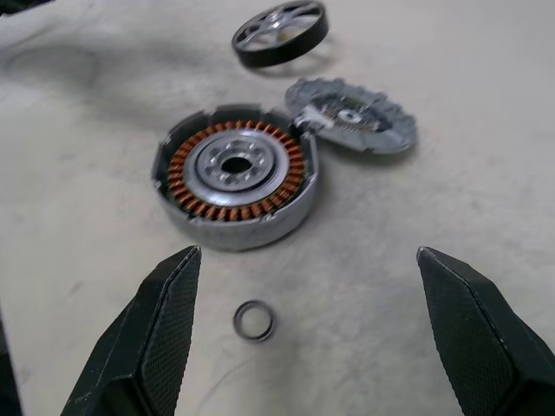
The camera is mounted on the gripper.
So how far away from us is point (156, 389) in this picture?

About 0.065m.

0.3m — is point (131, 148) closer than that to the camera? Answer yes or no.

Yes

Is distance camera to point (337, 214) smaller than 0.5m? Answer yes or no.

Yes

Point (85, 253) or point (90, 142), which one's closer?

The nearer one is point (85, 253).

